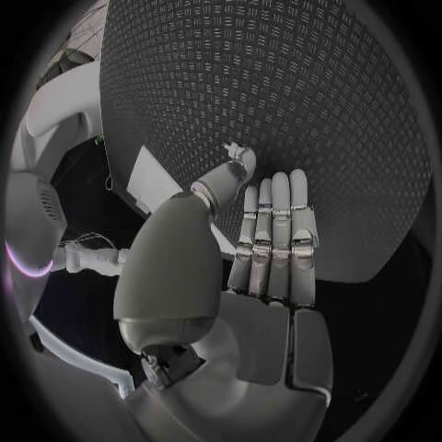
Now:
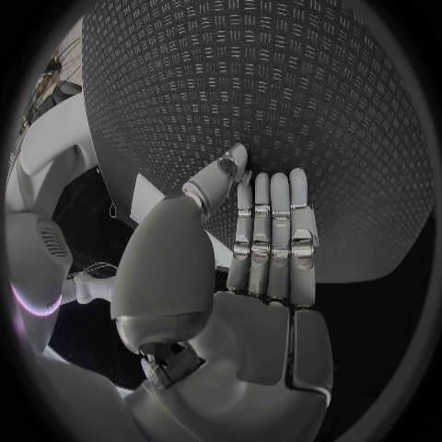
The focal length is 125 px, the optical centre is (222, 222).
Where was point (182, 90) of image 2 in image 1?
[192, 80]
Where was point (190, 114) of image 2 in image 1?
[196, 100]
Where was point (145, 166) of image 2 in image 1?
[150, 140]
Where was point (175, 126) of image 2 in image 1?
[183, 108]
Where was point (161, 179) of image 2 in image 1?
[164, 153]
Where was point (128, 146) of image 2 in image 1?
[136, 120]
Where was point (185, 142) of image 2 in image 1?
[190, 122]
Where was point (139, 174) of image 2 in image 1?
[143, 147]
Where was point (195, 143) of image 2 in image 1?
[198, 125]
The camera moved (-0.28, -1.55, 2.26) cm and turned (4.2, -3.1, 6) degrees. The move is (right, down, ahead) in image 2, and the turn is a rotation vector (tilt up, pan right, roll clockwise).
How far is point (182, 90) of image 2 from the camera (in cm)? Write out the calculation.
In image 1: (192, 80)
Lens distortion: too large to triangulate
Depth: about 7.5 cm
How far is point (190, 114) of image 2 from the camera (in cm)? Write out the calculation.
In image 1: (196, 100)
Lens distortion: too large to triangulate
Depth: about 9.0 cm
